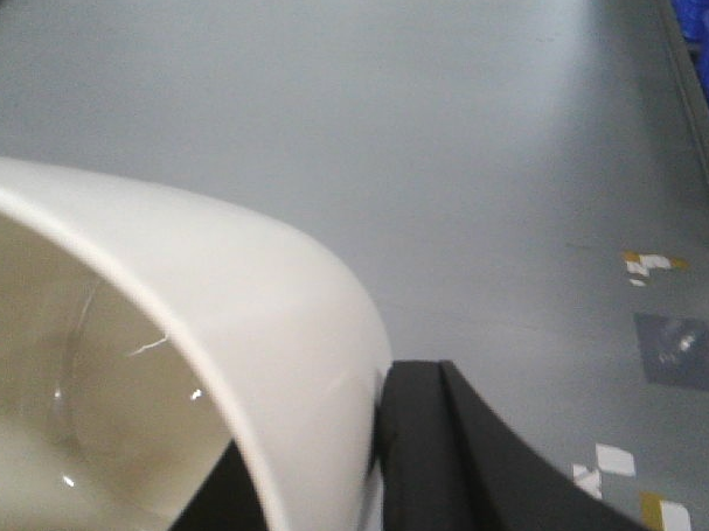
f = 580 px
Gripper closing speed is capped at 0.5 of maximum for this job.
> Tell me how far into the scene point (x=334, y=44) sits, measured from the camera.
Maybe 6.6 feet.
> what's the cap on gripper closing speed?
0.5 of maximum
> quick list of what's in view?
white round container, black gripper finger, grey surface, tape scraps, dark square patch, something blue
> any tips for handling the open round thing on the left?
grip the wall gently, keep it level
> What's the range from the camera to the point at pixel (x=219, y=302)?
It's 0.3 feet away.
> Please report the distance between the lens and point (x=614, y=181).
Looks like 5.1 feet.
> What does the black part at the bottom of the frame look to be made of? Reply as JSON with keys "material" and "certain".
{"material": "plastic or rubber", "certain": false}
